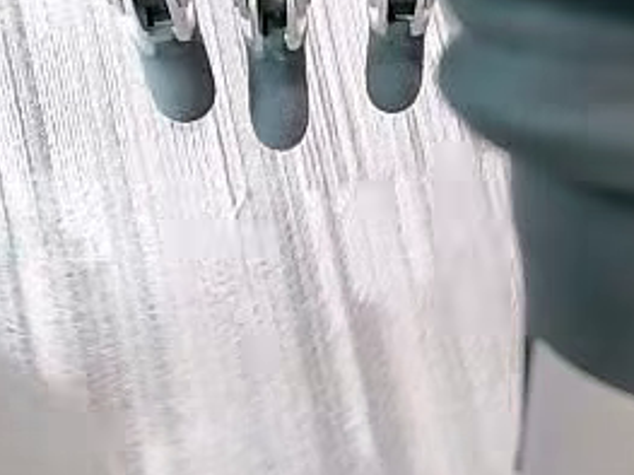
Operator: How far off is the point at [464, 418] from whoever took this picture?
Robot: 67.3 centimetres
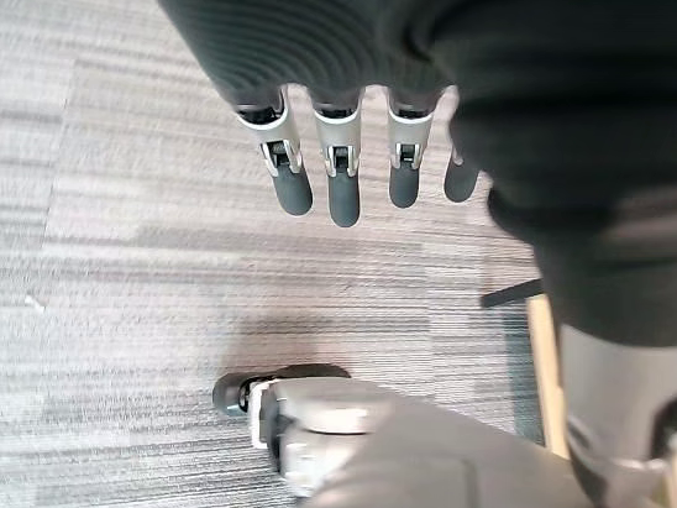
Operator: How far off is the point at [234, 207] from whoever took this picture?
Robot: 56.6 centimetres
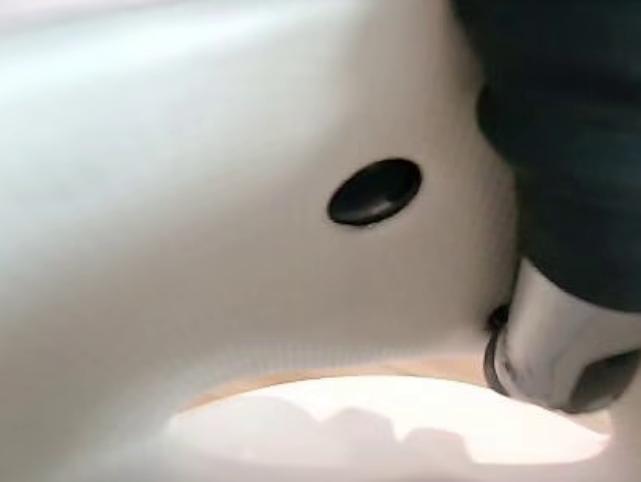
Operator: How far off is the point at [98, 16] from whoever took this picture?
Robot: 7.5 centimetres
